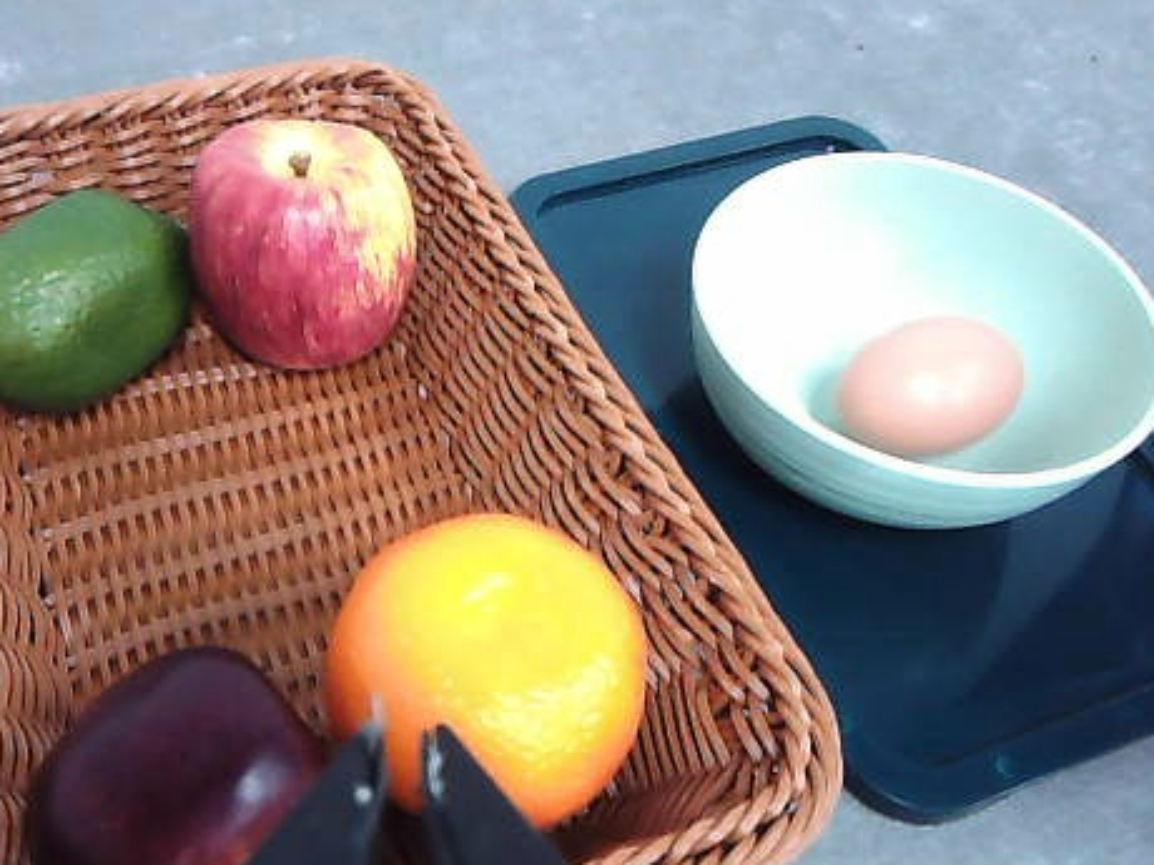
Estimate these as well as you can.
In standard image pixel coordinates, would the check x(the orange at column 485, row 628) > x(the red-yellow apple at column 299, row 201) pass? yes
Cutting the print down the middle and keeping only the left piece, would you still have most of the red-yellow apple? yes
When the green fruit at column 71, row 302 is dragged toward the photo's centre, which side of it trails, right or left? left
If the image were rotated 90 degrees clockwise, would the green fruit at column 71, row 302 be below or above the orange at column 485, row 628? above
